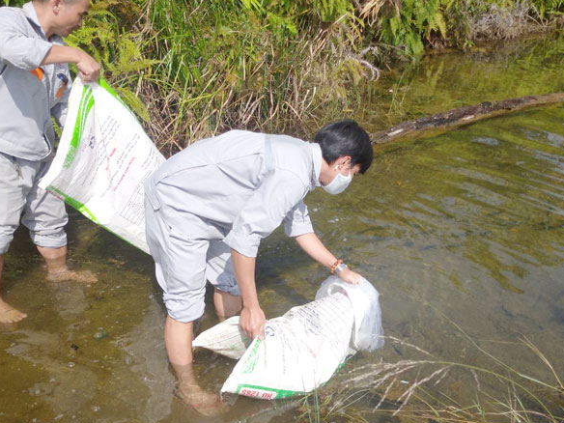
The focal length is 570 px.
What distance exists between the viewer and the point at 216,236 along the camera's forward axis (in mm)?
2730

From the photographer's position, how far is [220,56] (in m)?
5.03

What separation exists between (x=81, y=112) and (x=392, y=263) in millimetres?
2237

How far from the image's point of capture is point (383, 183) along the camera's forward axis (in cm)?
511

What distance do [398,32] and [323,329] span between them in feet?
24.3

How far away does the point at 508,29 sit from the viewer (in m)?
11.4

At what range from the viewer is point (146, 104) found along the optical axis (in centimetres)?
483

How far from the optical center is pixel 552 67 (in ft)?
31.6

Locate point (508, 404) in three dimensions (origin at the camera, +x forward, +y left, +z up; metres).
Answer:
(2.71, -1.09, -0.93)

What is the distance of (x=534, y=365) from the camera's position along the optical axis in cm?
302

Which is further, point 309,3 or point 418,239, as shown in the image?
point 309,3

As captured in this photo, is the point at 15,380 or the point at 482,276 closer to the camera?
the point at 15,380

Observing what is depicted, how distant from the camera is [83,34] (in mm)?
4218

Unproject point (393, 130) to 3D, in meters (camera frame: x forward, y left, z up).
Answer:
(5.88, -1.16, 0.84)

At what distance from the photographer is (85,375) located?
2.90 m

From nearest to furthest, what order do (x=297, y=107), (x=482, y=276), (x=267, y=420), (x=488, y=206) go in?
(x=267, y=420)
(x=482, y=276)
(x=488, y=206)
(x=297, y=107)

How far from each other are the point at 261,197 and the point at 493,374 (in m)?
1.60

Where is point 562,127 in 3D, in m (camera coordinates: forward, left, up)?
(6.50, -3.24, 0.97)

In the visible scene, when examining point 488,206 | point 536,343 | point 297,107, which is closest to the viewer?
point 536,343

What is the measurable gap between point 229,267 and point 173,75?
2496 millimetres

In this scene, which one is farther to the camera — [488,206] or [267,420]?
[488,206]

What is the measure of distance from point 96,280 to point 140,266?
314 millimetres

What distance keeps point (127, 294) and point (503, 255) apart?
8.51 ft
